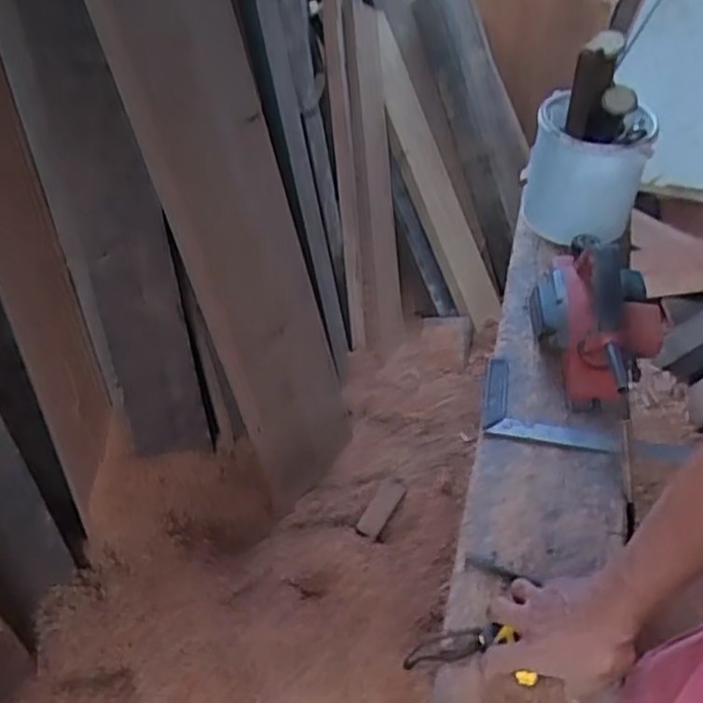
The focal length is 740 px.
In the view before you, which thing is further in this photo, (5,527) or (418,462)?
(418,462)

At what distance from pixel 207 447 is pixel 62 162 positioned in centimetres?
49.8

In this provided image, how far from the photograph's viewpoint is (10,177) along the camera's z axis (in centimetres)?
79.5

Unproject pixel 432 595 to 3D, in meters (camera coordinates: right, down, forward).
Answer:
(0.118, 0.356, 1.073)

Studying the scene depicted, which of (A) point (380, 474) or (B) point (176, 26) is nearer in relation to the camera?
(B) point (176, 26)

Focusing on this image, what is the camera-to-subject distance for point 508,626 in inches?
27.92

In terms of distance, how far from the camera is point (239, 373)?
1.14m

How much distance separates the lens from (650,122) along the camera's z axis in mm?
1177

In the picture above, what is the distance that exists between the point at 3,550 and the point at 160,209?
0.46m

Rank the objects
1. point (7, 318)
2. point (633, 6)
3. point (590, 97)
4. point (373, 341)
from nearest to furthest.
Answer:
point (7, 318) < point (590, 97) < point (373, 341) < point (633, 6)

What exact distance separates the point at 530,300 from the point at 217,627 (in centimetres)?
65.7

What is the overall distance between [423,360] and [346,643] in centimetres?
81.0

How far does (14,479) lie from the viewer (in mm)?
858

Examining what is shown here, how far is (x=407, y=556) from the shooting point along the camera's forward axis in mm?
1122

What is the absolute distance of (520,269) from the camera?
48.90 inches

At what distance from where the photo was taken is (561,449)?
93.0 cm

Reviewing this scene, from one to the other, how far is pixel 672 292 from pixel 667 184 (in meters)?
0.35

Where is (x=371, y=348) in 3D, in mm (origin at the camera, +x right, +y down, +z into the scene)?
(44, -7, 1607)

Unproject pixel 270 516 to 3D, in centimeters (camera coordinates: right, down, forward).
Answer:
(-12.9, 26.6, 118.1)

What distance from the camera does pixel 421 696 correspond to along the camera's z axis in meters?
0.94

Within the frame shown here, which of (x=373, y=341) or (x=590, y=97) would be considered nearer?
(x=590, y=97)

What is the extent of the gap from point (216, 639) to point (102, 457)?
0.941 ft

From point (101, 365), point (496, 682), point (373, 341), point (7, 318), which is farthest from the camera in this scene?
point (373, 341)
